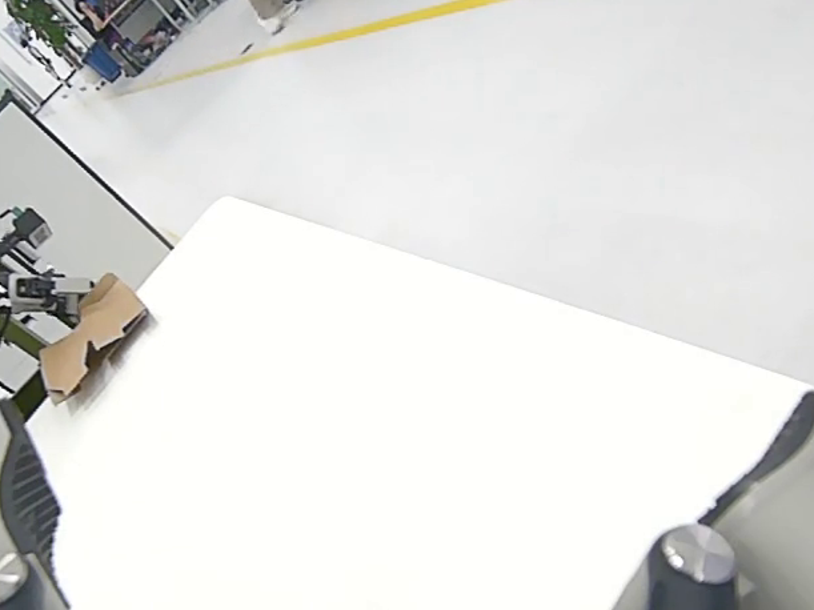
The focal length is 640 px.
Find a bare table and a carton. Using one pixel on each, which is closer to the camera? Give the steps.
Bare table: pixel (397, 329), depth ≈ 45.9 cm
Carton: pixel (95, 329), depth ≈ 75.9 cm
Compare the depths: 45.9 < 75.9
Closer to the camera: bare table
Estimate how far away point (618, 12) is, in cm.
178.3
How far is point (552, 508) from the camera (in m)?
0.30
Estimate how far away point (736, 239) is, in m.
1.10
